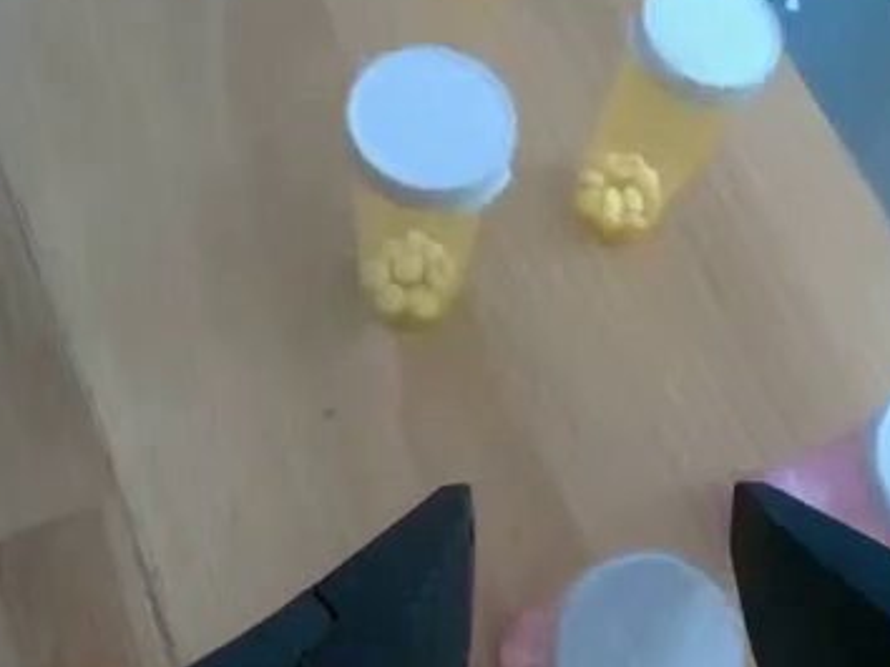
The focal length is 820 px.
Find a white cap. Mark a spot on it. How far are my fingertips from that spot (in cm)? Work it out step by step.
Where the fingertips would meet: pixel (618, 516), depth ≈ 10.9 cm
White cap: pixel (431, 114), depth ≈ 12.6 cm
Forward = object depth − fingertip depth = 12.6 − 10.9 = 1.7 cm
Right of the fingertips ≈ -2.7 cm
Down from the fingertips ≈ -5.9 cm
Distance = √(forward² + right² + down²) = √(1.7² + (-2.7)² + (-5.9)²) = 6.7 cm
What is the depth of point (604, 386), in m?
0.184
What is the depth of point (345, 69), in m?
0.194
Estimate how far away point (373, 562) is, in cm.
8.1
